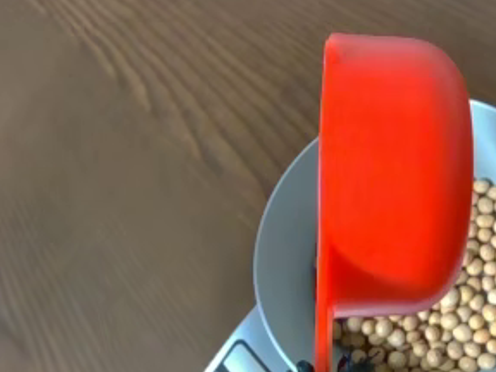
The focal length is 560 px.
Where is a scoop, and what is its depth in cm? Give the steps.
Position in the image: (396, 116)
Edges: (319, 219), (467, 222)
Apparent size = sqrt((467 - 319)^2 + (222 - 219)^2) = 148 px
Actual size: about 2.7 cm
Distance from the camera = focal length * actual size / apparent size = 560 * 2.7 / 148 = 10.2 cm
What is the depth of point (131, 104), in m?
0.428
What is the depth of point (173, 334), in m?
0.333
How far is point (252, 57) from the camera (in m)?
0.387
